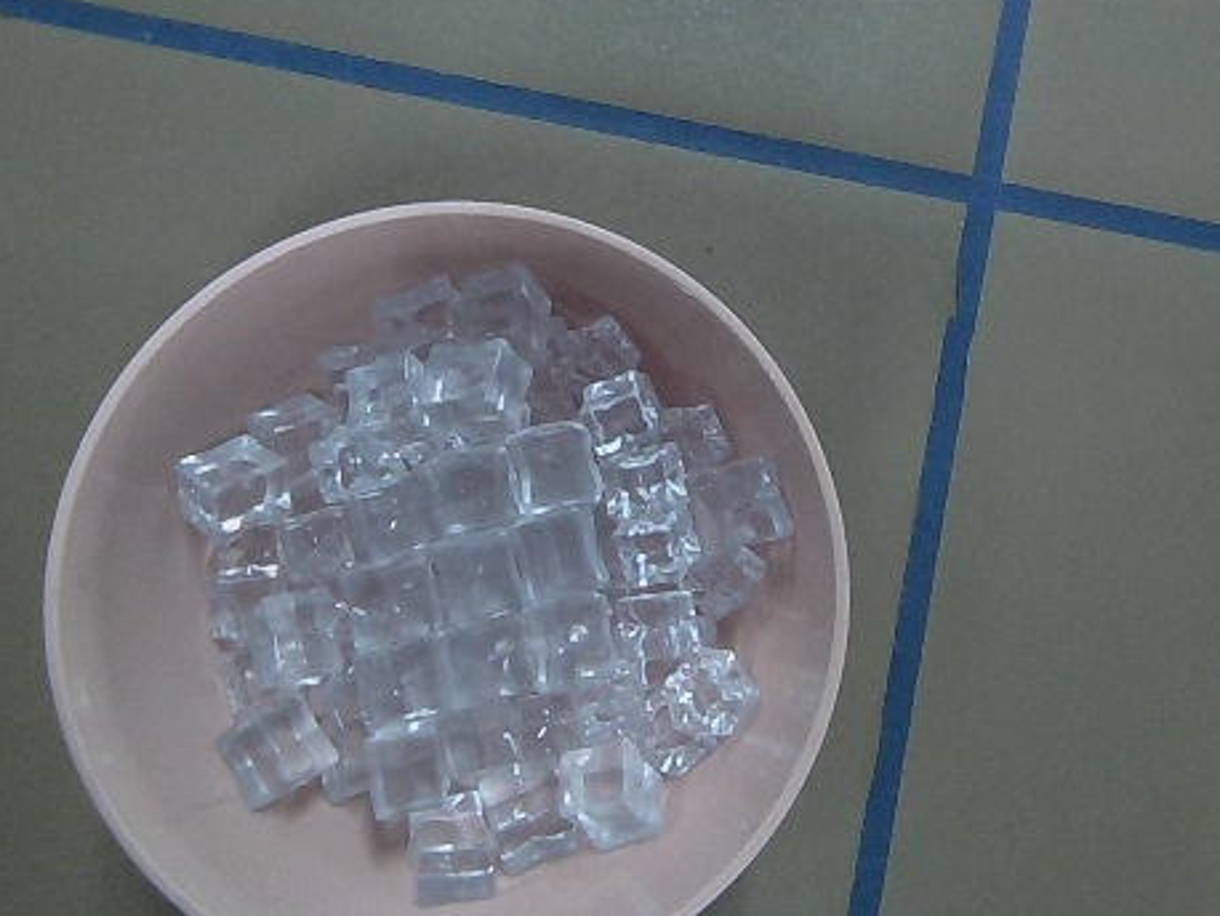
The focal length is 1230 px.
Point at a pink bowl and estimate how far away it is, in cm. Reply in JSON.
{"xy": [291, 885], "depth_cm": 33.5}
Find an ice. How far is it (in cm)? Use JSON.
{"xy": [275, 746], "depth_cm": 35.5}
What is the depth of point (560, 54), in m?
0.423
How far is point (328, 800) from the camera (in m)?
0.361
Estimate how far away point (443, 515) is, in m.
0.350
